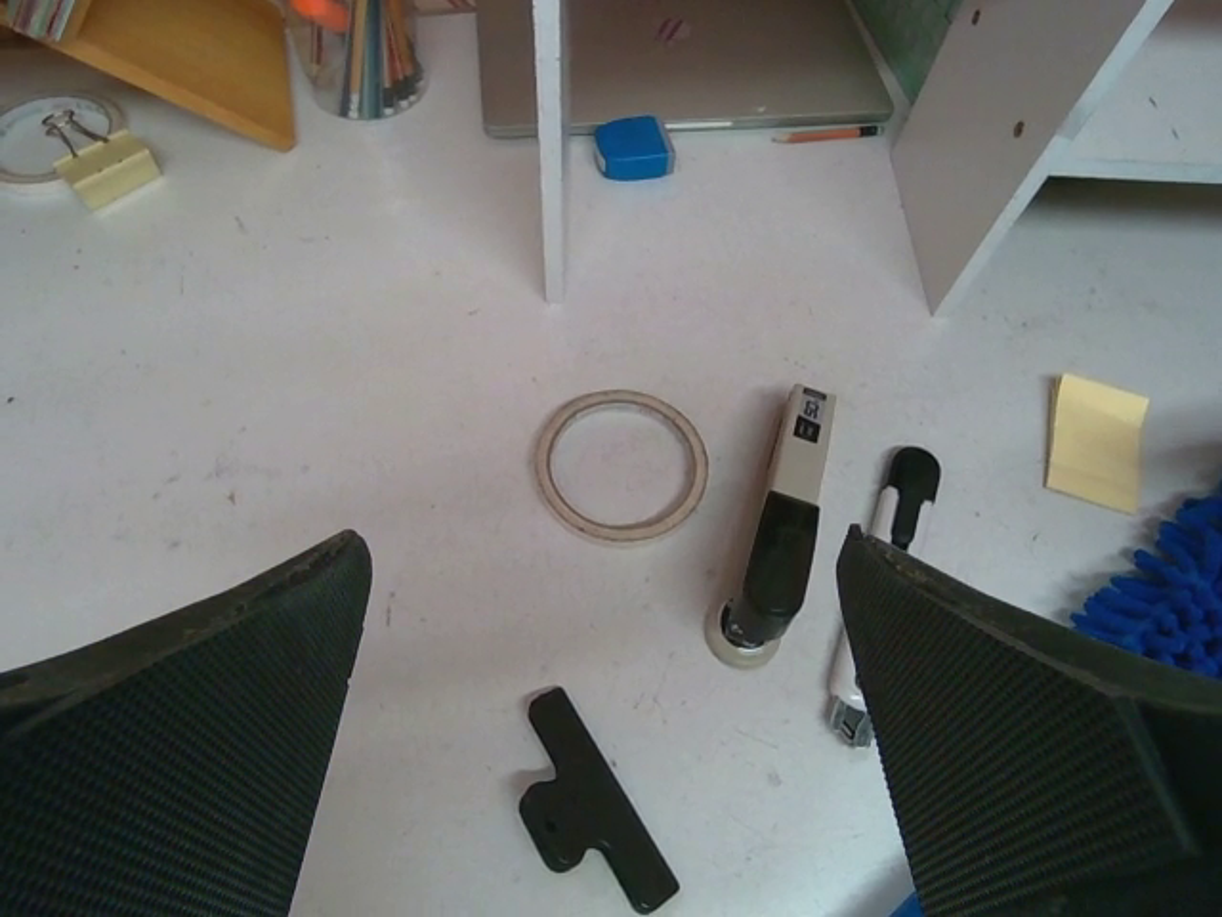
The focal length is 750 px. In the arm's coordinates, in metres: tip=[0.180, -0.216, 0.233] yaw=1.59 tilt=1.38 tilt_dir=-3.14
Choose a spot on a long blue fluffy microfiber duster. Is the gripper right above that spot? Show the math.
Long blue fluffy microfiber duster: pixel (1159, 612)
Spot straight below the gripper: (574, 730)
Offset right in the image ~ 0.279 m
Offset up in the image ~ 0.050 m
Image right, in the arm's axes = (cos(yaw), sin(yaw)) = (cos(1.59), sin(1.59)) = (-0.019, 1.000)
Image up, in the arm's axes = (-sin(yaw), cos(yaw)) = (-1.000, -0.019)
Move = offset right * image right + offset up * image up = 0.279 * (-0.019, 1.000) + 0.050 * (-1.000, -0.019) = (-0.055, 0.278) m
Goal = tip + move = (0.180, -0.216) + (-0.055, 0.278) = (0.125, 0.062) m
Distance to move = sqrt((-0.055)**2 + 0.278**2) = 0.283 m
Lined up (within 0.02 m)? 0.283 >= 0.02, so no
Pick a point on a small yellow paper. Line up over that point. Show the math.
Small yellow paper: pixel (1096, 419)
Spot straight below the gripper: (574, 730)
Offset right in the image ~ 0.303 m
Offset up in the image ~ 0.173 m
Image right, in the arm's axes = (cos(yaw), sin(yaw)) = (cos(1.59), sin(1.59)) = (-0.019, 1.000)
Image up, in the arm's axes = (-sin(yaw), cos(yaw)) = (-1.000, -0.019)
Move = offset right * image right + offset up * image up = 0.303 * (-0.019, 1.000) + 0.173 * (-1.000, -0.019) = (-0.179, 0.300) m
Goal = tip + move = (0.180, -0.216) + (-0.179, 0.300) = (0.001, 0.084) m
Distance to move = sqrt((-0.179)**2 + 0.300**2) = 0.349 m
Lined up before the move (within 0.02 m)? 0.349 >= 0.02, so no
